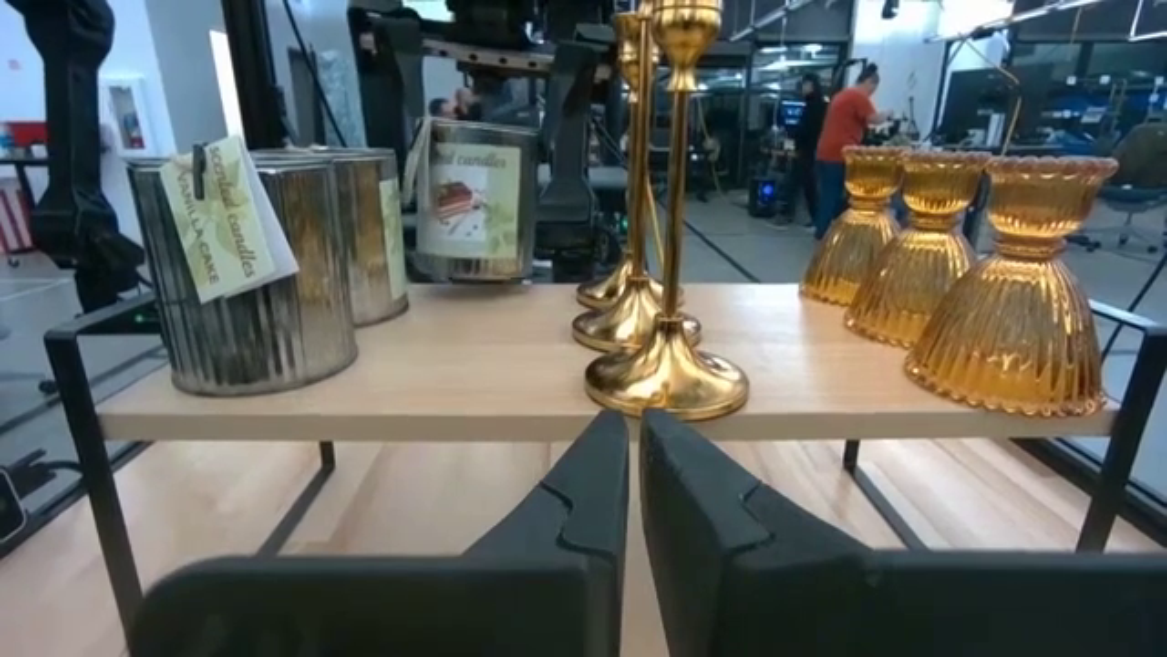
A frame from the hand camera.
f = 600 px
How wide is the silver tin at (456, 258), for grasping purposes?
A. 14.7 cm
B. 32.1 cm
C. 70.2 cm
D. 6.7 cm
D
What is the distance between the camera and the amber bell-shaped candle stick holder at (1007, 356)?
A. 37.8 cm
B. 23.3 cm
B
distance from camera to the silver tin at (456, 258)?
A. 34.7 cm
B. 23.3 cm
A
